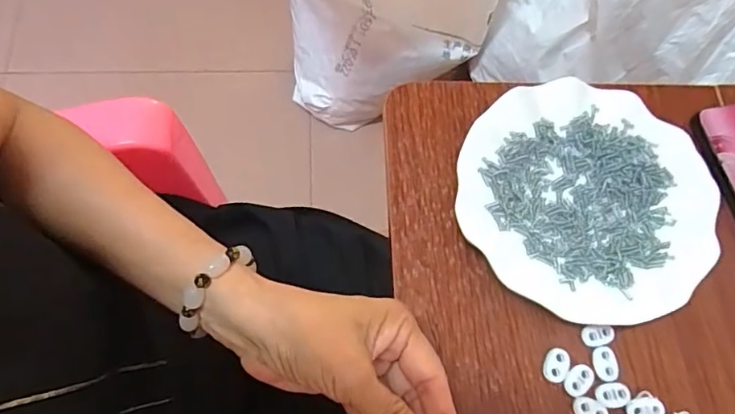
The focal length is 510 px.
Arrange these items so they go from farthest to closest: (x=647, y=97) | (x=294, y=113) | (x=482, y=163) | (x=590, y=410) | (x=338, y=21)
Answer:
(x=294, y=113), (x=338, y=21), (x=647, y=97), (x=482, y=163), (x=590, y=410)

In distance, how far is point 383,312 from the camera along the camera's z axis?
0.285m

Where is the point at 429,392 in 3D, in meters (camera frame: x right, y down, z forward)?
(0.033, 0.100, 0.275)

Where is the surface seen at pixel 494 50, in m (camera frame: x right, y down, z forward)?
(0.202, -0.247, 0.807)

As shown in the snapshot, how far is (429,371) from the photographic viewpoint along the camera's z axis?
0.278 meters

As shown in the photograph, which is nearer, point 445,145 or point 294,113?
point 445,145

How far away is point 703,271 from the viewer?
13.86 inches

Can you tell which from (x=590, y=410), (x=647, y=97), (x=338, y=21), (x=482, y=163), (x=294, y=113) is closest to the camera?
(x=590, y=410)

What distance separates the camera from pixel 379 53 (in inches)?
33.12

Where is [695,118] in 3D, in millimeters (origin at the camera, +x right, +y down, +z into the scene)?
(270, -72, 419)

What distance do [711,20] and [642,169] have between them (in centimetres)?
38.5

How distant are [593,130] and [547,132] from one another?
0.120ft

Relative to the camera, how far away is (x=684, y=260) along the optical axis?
0.359 metres

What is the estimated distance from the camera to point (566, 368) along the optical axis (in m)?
0.339

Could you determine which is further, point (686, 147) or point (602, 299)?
point (686, 147)

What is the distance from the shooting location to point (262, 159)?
40.89 inches

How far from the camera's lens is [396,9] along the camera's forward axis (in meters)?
0.753

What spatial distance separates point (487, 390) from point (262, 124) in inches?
31.38

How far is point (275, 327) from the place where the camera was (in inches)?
10.15

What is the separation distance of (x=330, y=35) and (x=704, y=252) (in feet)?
2.202

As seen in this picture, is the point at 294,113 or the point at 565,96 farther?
the point at 294,113

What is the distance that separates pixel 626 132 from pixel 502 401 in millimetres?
226

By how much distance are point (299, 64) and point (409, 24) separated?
25.4 centimetres
